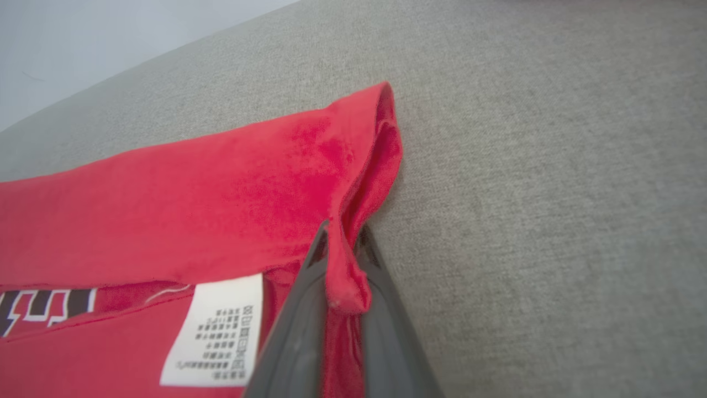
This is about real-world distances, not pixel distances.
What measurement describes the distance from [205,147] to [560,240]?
0.151m

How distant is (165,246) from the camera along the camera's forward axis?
0.371 feet

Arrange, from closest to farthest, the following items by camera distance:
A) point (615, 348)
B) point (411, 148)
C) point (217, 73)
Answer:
point (615, 348)
point (411, 148)
point (217, 73)

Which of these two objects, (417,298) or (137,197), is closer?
(417,298)

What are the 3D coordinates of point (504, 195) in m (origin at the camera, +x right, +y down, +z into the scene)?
(0.052, -0.008, 0.092)

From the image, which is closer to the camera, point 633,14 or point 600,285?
point 600,285

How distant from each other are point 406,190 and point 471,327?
5.1cm

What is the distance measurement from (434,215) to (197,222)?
9.8 cm

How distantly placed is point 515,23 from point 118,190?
22.1 cm

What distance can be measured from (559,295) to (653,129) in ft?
0.242

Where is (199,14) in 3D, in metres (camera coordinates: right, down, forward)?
(-0.242, -0.325, 0.413)

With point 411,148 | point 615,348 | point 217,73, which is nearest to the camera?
point 615,348

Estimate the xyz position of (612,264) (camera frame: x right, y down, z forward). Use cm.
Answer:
(7.5, 1.3, 7.5)

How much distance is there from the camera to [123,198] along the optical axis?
0.130 metres

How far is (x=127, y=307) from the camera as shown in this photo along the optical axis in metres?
0.108

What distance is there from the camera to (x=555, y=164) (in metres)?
0.092

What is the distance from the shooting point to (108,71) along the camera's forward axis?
1.550 ft

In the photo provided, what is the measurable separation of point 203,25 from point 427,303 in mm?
553

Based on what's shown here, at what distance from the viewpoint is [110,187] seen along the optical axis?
13.6cm

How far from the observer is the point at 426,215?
0.312ft

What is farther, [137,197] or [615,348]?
[137,197]

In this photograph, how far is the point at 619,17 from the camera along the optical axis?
4.79 inches

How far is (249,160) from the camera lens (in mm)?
121
